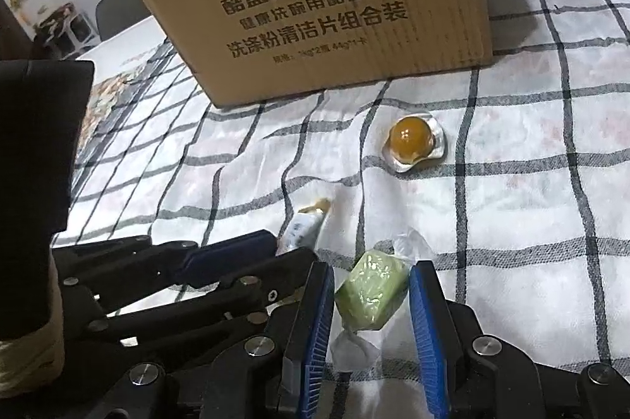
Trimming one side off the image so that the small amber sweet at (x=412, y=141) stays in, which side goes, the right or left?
left

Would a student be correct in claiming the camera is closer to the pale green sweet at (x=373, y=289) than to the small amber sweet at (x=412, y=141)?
yes

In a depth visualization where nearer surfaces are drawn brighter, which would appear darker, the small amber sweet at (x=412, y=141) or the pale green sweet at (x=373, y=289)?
the small amber sweet

